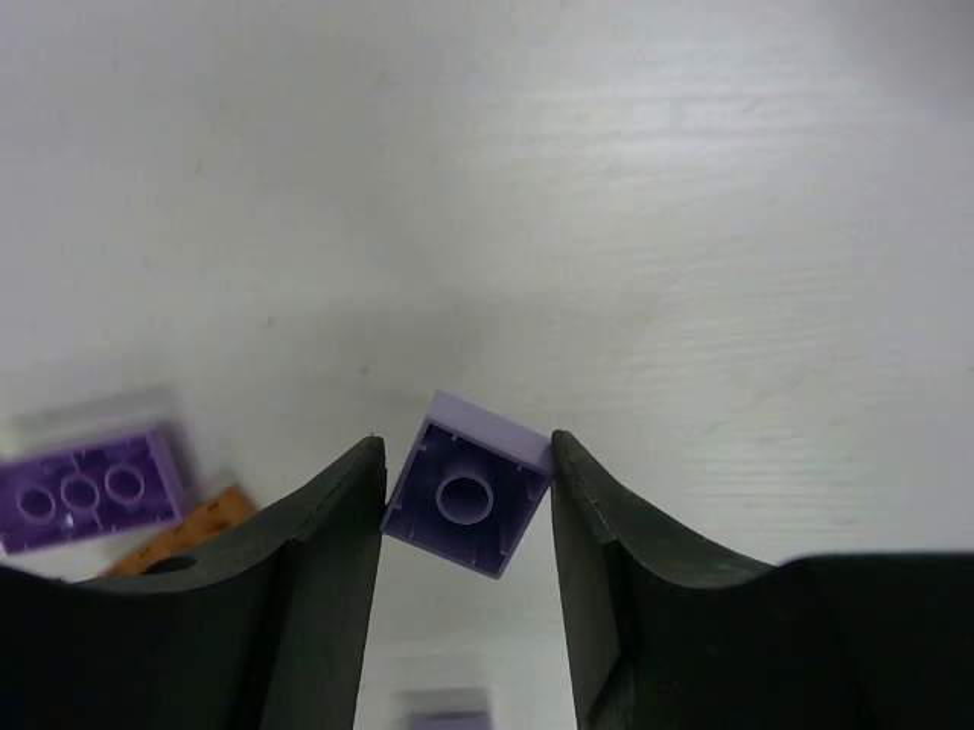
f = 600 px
(1) Width across the purple lego at (478, 470), please. (in cm) Roughly is fine. Leave out the unit.
Solution: 3
(2) what depth is the purple lego at (478, 470) at
(in cm) Roughly is fine. Leave out the unit.
Solution: 14
